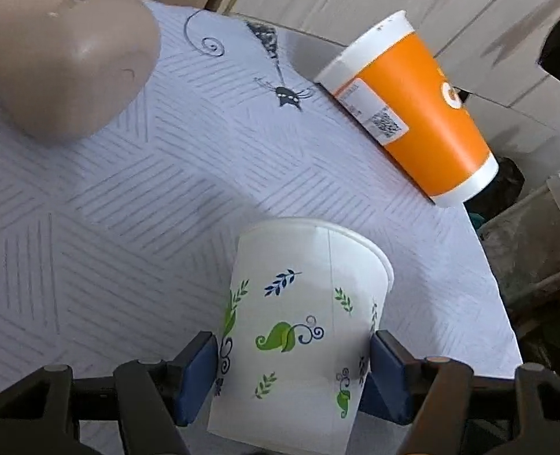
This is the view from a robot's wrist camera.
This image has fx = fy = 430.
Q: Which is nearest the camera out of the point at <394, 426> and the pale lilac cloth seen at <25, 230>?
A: pale lilac cloth seen at <25, 230>
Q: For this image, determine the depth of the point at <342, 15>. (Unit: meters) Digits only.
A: 0.58
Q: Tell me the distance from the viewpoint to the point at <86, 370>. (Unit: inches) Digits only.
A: 6
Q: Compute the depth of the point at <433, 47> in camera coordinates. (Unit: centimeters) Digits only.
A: 68
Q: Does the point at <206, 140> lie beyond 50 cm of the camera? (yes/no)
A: no
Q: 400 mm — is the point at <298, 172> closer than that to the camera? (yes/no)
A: yes
